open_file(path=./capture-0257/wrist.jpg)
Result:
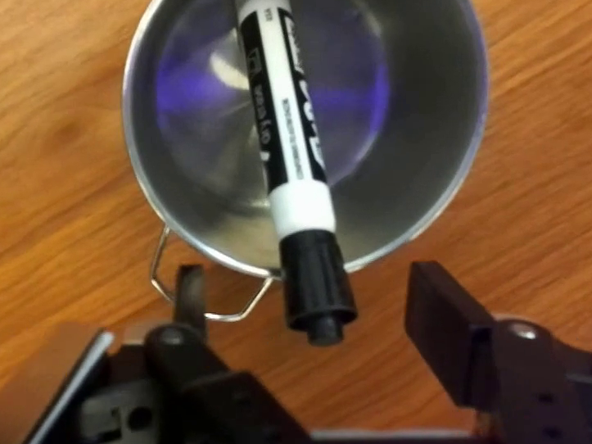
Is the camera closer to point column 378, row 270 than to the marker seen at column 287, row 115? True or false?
false
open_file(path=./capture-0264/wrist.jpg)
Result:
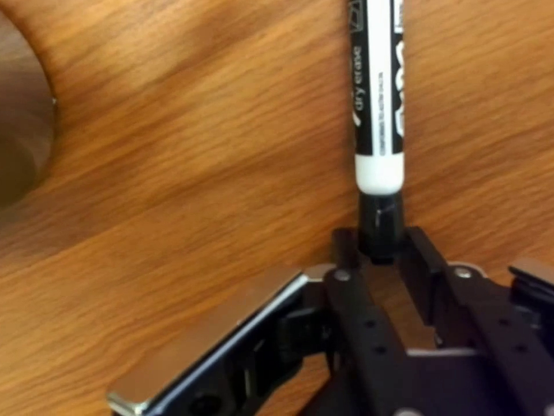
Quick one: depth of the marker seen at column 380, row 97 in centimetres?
about 14.1 cm
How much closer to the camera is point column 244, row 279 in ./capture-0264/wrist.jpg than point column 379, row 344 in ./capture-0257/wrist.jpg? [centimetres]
7.3 cm
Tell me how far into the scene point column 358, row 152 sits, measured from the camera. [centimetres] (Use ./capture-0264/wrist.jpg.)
about 15.1 cm
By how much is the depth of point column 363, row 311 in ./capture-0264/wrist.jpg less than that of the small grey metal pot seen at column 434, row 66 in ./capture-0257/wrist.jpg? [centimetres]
8.1 cm
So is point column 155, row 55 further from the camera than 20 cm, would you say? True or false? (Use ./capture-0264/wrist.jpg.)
false
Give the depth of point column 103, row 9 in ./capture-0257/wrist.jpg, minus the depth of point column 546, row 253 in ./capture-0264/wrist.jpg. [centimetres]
4.0 cm
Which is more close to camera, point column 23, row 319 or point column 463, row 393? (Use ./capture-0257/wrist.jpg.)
point column 463, row 393
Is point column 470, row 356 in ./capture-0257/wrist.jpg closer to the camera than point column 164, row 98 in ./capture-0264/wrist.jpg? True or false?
true
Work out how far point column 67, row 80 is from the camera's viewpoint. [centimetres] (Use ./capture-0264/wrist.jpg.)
about 17.2 cm
